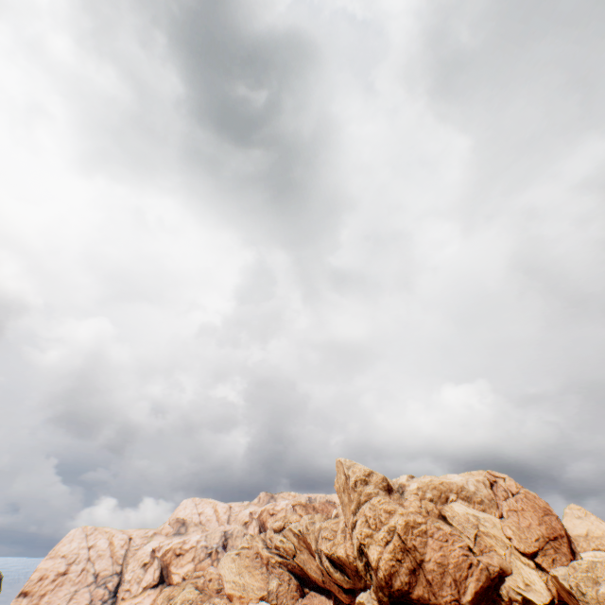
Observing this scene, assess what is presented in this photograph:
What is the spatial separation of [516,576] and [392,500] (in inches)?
896

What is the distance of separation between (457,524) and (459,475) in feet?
63.0

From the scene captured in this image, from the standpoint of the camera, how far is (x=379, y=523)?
2313 inches

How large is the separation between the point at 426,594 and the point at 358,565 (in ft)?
40.8

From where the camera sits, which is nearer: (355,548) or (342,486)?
(355,548)

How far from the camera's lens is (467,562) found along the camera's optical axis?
170ft

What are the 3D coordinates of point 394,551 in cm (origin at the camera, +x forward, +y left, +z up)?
(5388, -1642, -4436)

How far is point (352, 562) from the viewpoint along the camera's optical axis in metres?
69.5

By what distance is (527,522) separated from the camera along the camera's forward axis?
196 ft

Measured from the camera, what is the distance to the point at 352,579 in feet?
231

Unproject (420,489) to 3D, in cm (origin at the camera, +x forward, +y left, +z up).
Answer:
(6850, -2665, -4228)

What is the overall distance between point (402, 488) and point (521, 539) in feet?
75.1

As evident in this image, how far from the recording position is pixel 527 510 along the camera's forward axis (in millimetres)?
61281

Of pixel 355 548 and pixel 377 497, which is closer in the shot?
pixel 355 548

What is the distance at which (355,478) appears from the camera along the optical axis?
68.5 m

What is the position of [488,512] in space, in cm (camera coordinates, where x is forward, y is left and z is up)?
(6644, -4080, -4619)

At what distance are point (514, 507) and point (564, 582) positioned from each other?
51.4 ft

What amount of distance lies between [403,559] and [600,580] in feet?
89.3

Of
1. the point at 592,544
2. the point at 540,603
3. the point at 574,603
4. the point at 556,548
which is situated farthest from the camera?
the point at 592,544

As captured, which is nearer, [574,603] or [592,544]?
[574,603]

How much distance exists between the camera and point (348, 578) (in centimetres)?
7081

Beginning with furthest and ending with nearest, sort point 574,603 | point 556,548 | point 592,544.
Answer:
1. point 592,544
2. point 556,548
3. point 574,603

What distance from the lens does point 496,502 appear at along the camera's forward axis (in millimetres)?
67750
